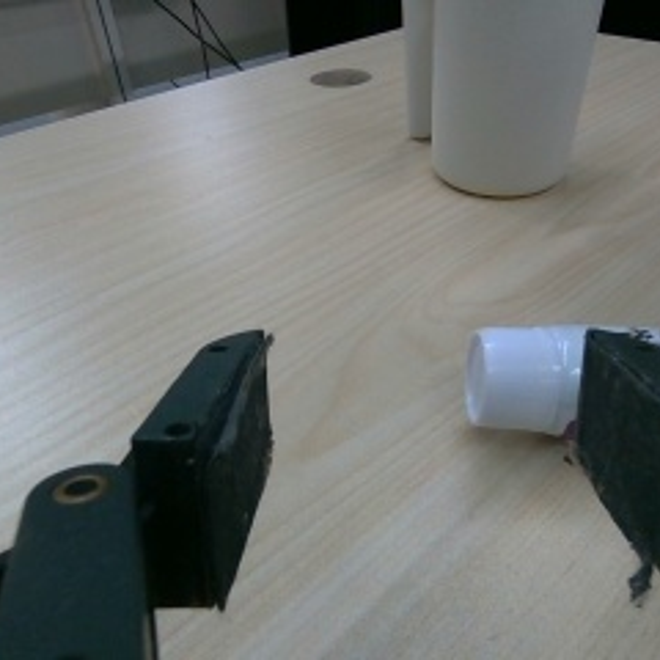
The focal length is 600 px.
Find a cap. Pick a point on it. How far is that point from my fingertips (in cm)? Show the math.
Where the fingertips would meet: pixel (427, 369), depth: about 11.4 cm
Cap: pixel (521, 375), depth: about 15.7 cm
Ahead = object depth - fingertip depth = 15.7 - 11.4 = 4.3 cm
Right of the fingertips: about 2.8 cm
Down from the fingertips: about 0.4 cm
Distance = sqrt(ahead^2 + right^2 + down^2) = sqrt(4.3^2 + 2.8^2 + 0.4^2) = 5.1 cm
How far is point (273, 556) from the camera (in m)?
0.146
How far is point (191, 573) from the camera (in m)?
0.071
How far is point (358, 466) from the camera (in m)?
0.167
